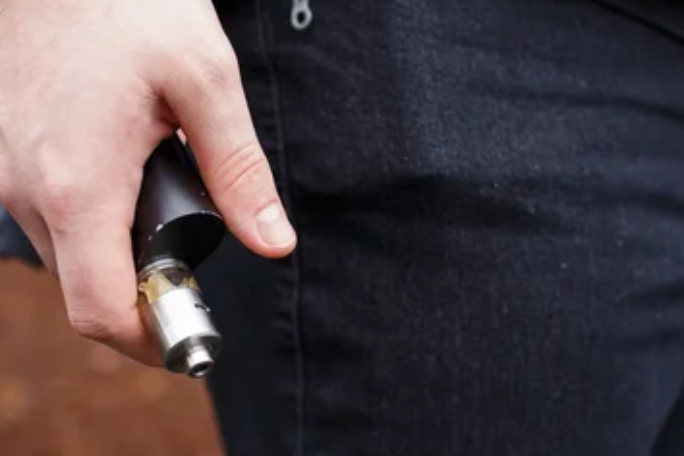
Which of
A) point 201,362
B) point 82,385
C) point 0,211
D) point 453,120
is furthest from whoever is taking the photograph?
point 82,385

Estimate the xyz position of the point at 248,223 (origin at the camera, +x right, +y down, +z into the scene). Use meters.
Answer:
(-0.06, 0.00, 0.75)

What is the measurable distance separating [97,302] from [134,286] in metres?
0.02

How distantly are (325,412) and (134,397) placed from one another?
8.32 feet

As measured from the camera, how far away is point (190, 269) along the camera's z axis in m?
0.74

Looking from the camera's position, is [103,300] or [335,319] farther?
[335,319]

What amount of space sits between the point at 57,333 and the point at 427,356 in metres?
3.07

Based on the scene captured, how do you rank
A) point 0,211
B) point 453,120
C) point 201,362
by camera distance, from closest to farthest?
1. point 201,362
2. point 453,120
3. point 0,211

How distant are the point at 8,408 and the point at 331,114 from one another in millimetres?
2550

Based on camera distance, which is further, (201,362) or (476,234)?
(476,234)

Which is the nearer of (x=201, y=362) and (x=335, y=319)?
(x=201, y=362)

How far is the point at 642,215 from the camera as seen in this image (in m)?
0.94

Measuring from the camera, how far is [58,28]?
0.71 metres

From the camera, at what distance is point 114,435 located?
3.09m

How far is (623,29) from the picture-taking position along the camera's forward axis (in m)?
0.94

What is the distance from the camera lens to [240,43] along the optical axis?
0.90m

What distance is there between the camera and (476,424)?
899mm

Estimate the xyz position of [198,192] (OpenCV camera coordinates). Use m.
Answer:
(-0.09, -0.02, 0.74)

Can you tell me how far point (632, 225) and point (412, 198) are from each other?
189mm

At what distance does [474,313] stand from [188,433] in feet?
7.74

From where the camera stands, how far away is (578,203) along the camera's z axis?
0.91 m

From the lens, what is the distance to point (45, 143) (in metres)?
0.69

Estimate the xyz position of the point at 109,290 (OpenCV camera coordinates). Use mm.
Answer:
(-141, 38, 693)
